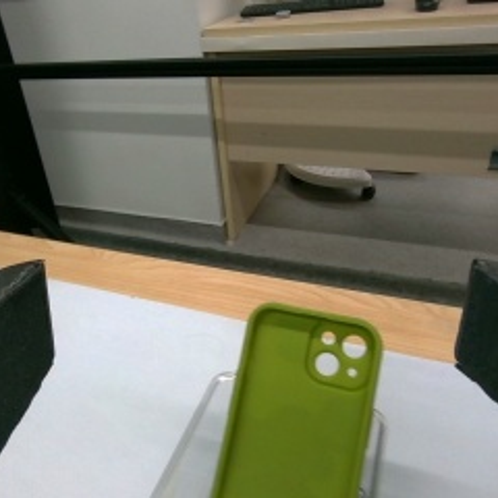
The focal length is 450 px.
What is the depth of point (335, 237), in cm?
170.4
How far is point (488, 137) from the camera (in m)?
1.20
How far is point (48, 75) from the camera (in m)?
1.25
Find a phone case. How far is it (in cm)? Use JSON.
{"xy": [301, 399], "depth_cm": 25.2}
